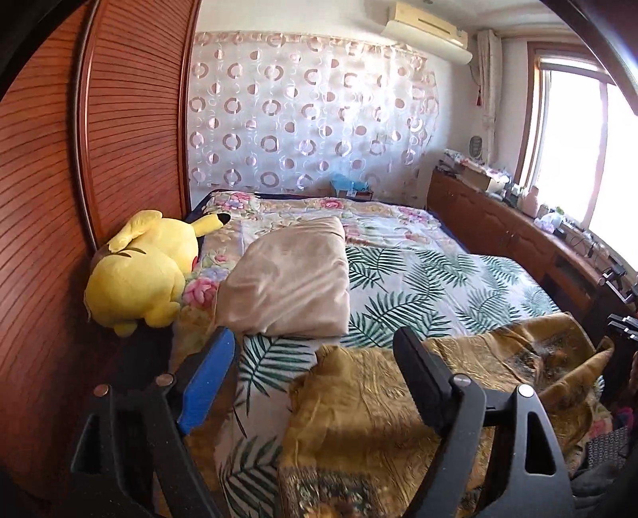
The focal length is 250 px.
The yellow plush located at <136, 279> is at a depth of sixteen inches.
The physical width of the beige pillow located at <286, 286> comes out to six inches.
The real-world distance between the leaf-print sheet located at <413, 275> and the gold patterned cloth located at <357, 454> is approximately thirteen inches.
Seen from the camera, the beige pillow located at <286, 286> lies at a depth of twelve inches.
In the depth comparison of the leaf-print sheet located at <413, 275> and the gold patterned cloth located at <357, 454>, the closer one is the gold patterned cloth.
